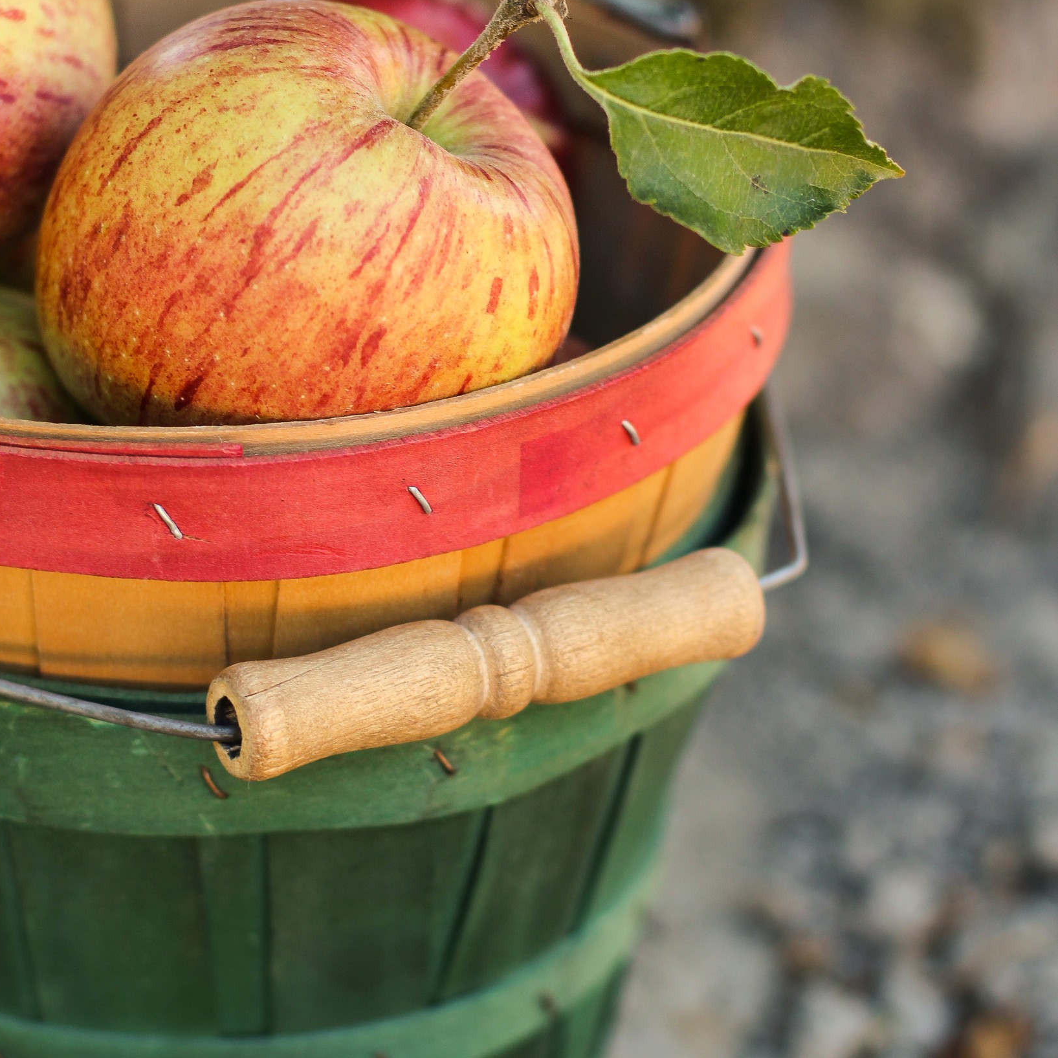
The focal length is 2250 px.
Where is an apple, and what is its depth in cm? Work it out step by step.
Pixel: (297, 225)
Opposite edges: (42, 246), (568, 209)
Apparent span = √((568 - 42)² + (246 - 209)²) = 527 px
Real span ≈ 7.2 cm
Depth = focal length · real span / apparent span = 2250 · 7.2 / 527 = 30.7 cm
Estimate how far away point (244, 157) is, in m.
0.301
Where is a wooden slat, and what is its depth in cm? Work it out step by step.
Pixel: (129, 629)
Opposite edges: (37, 622), (224, 636)
Apparent span = √((224 - 37)² + (636 - 622)²) = 188 px
Real span ≈ 2.6 cm
Depth = focal length · real span / apparent span = 2250 · 2.6 / 188 = 31.1 cm
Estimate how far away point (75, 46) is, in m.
0.340
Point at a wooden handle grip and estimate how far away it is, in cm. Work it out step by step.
Pixel: (484, 661)
Opposite edges: (214, 719), (761, 592)
Apparent span = √((761 - 214)² + (719 - 592)²) = 562 px
Real span ≈ 7.6 cm
Depth = focal length · real span / apparent span = 2250 · 7.6 / 562 = 30.4 cm
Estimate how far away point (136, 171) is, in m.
0.307
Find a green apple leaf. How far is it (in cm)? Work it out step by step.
Pixel: (731, 143)
Opposite edges: (568, 69), (897, 175)
Apparent span = √((897 - 568)² + (175 - 69)²) = 346 px
Real span ≈ 4.7 cm
Depth = focal length · real span / apparent span = 2250 · 4.7 / 346 = 30.6 cm
